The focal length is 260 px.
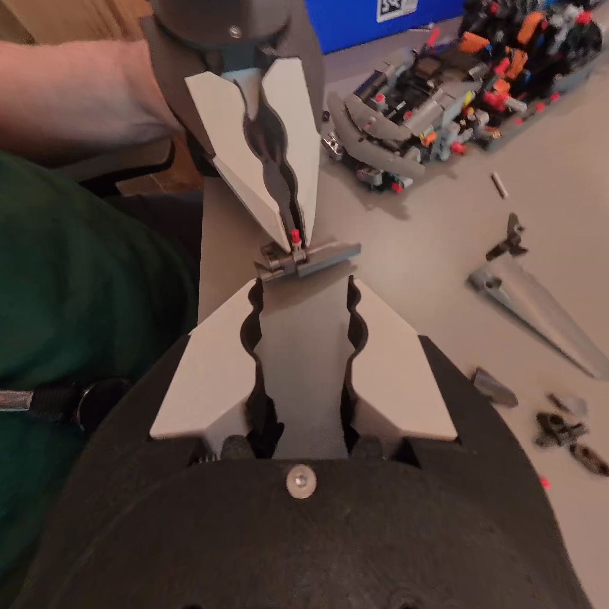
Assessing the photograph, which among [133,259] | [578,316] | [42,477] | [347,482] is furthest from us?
[133,259]

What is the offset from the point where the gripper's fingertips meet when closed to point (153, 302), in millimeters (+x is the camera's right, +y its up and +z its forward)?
(-113, -13, 37)

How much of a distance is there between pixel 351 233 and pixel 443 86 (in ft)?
0.37

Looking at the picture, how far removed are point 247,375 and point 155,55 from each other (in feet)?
0.55

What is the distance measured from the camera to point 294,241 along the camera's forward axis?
157 mm

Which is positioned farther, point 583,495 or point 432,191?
point 432,191

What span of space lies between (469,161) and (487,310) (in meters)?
0.13

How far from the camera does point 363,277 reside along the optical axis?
185mm

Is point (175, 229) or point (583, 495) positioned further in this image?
point (175, 229)

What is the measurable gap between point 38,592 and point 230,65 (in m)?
0.21

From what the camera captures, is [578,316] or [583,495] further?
[578,316]

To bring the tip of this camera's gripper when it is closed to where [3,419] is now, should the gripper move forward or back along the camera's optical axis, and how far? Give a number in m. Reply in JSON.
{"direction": "back", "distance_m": 0.041}

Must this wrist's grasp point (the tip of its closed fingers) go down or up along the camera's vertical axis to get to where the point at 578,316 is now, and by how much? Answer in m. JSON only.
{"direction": "down", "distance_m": 0.022}

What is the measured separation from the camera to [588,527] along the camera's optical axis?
4.61 inches

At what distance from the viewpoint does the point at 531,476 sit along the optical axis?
54 millimetres

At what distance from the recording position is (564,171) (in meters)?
0.19

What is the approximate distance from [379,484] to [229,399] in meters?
0.04

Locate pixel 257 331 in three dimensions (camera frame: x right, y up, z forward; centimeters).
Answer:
(-2.0, -1.2, 10.8)

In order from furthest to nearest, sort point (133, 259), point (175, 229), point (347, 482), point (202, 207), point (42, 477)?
point (202, 207) > point (175, 229) > point (133, 259) > point (42, 477) > point (347, 482)

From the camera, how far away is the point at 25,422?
11.7cm

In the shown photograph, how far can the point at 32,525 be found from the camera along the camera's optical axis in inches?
4.65

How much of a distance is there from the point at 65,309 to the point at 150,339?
0.05 meters

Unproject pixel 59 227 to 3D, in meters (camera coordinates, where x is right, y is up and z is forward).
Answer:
(-0.145, 0.045, 0.150)

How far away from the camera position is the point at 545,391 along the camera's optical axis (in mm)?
140

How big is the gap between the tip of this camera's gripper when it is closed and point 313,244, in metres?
0.04

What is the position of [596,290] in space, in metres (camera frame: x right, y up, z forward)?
(0.176, 0.009, 0.154)

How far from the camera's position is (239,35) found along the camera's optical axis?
0.439 ft
